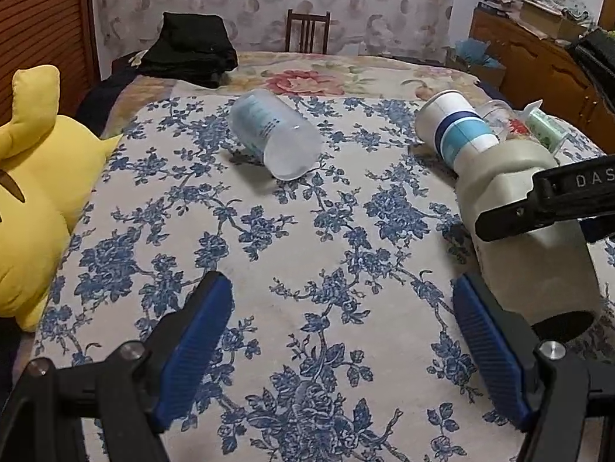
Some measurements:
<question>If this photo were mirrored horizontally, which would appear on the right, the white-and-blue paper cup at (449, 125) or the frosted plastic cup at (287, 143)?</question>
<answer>the frosted plastic cup</answer>
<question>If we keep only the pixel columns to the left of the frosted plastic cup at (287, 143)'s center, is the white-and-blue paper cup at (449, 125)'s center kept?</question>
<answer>no</answer>
